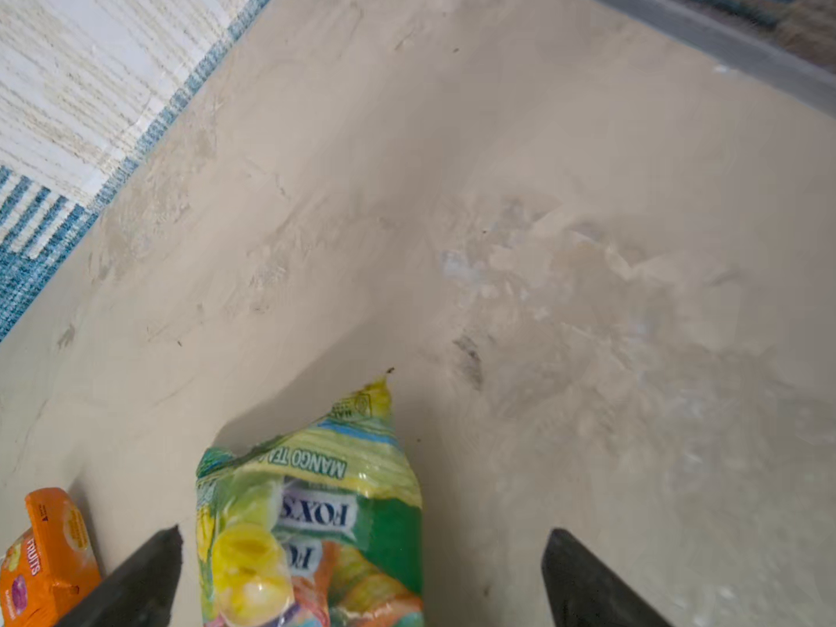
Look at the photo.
Operator: Which way along the image's horizontal axis does the orange snack packet at (x=44, y=576) need to go to meet the yellow-green snack at (x=307, y=508)? Reply with left or right.
Robot: Right.
Operator: Relative to where the orange snack packet at (x=44, y=576) is, is the yellow-green snack at (x=307, y=508) closer to the lens or farther from it?
Robot: Closer.
